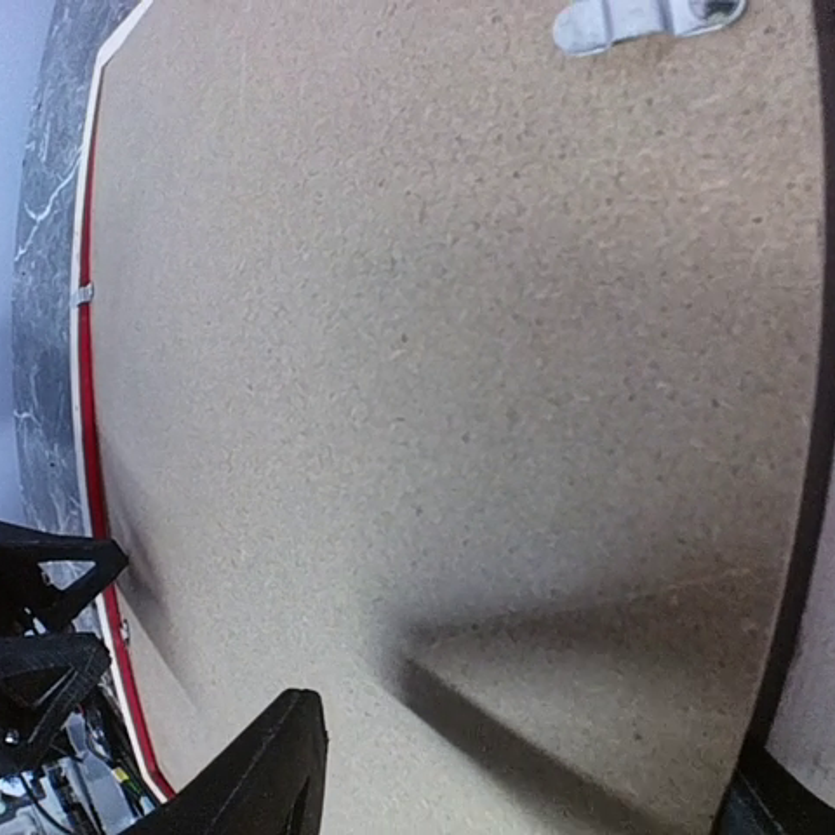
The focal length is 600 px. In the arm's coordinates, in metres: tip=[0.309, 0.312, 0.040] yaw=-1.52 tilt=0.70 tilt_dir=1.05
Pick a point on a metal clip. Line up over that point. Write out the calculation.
Metal clip: pixel (588, 26)
Going straight down, the gripper lands at: (529, 692)
Error right in the image ≈ 0.014 m
Error up in the image ≈ 0.116 m
Image right, in the arm's axes = (cos(yaw), sin(yaw)) = (cos(-1.52), sin(-1.52)) = (0.051, -0.999)
Image up, in the arm's axes = (-sin(yaw), cos(yaw)) = (0.999, 0.051)
Move = error right × image right + error up × image up = 0.014 × (0.051, -0.999) + 0.116 × (0.999, 0.051) = (0.117, -0.008) m
Target = tip + move = (0.309, 0.312) + (0.117, -0.008) = (0.426, 0.304) m
Distance to move = √(0.117² + (-0.008)²) = 0.117 m
Lined up to begin with (within 0.02 m)? 0.117 ≥ 0.02, so no
